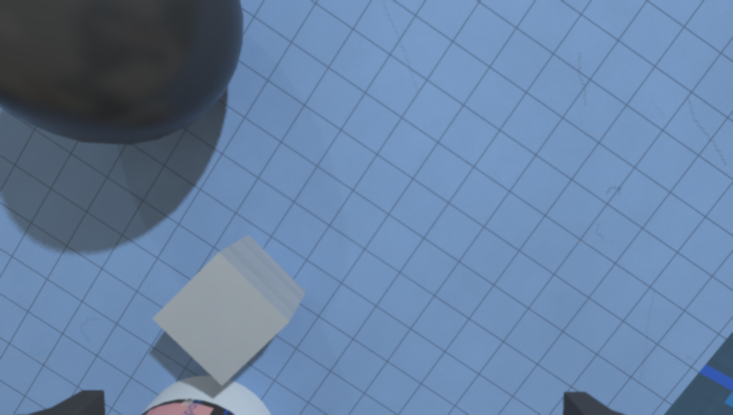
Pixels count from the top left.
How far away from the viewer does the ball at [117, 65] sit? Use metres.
0.089 m
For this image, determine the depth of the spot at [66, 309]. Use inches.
6.1 in
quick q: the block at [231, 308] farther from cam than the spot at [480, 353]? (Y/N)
N
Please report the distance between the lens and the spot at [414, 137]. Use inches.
5.7 in
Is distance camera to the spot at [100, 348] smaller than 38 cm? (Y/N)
Y
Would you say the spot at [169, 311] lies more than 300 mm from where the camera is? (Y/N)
N
